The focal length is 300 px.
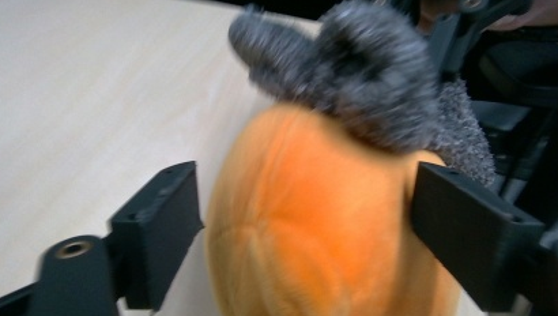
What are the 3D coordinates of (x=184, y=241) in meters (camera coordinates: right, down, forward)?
(-0.027, 0.024, 0.084)

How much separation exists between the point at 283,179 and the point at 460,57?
0.09m

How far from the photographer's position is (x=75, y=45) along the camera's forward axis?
0.34 m

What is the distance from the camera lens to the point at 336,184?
102 millimetres

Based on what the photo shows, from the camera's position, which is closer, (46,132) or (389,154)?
(389,154)

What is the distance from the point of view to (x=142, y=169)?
224 mm

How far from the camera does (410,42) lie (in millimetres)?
100

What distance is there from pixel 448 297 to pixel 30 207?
0.795 ft

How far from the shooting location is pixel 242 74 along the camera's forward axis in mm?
325

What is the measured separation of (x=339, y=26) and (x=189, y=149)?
0.562 ft

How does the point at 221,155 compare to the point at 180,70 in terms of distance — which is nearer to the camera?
the point at 221,155

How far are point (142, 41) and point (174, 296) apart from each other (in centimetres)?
30.9

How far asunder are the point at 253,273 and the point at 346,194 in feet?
0.13

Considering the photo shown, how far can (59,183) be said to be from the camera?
209 millimetres

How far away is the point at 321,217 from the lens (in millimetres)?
99

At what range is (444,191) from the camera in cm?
8.1

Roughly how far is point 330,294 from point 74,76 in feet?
1.08

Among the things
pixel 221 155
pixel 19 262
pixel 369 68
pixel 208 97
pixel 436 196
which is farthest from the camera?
pixel 208 97

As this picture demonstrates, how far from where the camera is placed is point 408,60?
0.327 ft

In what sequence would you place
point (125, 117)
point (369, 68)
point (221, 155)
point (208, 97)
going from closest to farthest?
point (369, 68) < point (221, 155) < point (125, 117) < point (208, 97)

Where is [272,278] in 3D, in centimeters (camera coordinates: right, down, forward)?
(-0.2, 3.8, 9.3)

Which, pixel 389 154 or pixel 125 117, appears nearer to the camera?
pixel 389 154

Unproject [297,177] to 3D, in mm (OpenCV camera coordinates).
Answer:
(6, 7, 104)
